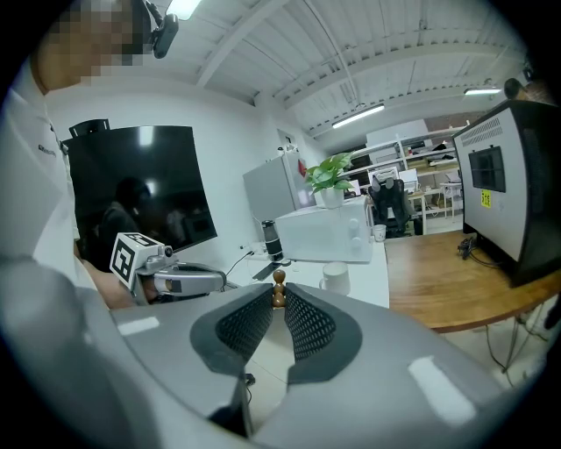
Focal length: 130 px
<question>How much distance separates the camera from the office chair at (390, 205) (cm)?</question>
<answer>158.0cm.</answer>
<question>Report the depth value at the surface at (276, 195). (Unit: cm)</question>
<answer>118.7cm.</answer>
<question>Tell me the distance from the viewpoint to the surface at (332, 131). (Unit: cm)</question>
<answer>347.9cm.</answer>
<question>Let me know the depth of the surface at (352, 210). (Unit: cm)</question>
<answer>47.5cm.</answer>
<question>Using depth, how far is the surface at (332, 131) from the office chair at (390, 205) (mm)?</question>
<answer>3204mm.</answer>
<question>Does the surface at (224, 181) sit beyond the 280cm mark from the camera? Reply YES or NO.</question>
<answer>NO.</answer>
